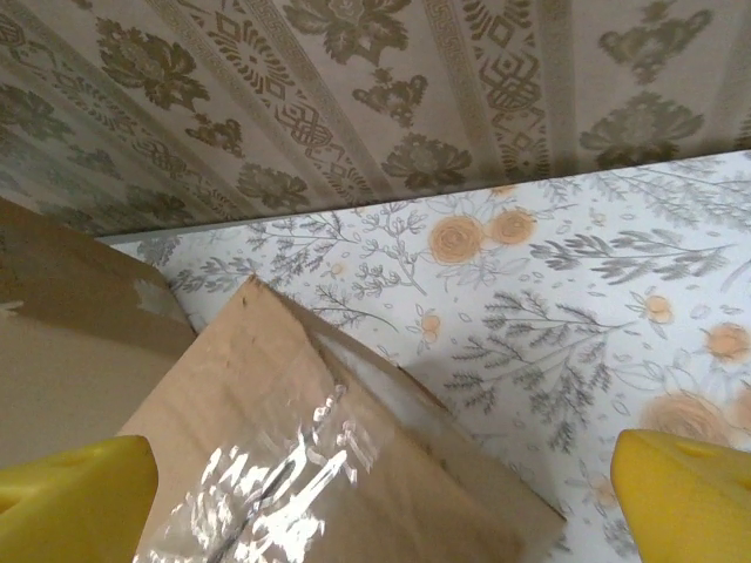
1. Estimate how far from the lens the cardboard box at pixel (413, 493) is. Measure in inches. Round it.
5
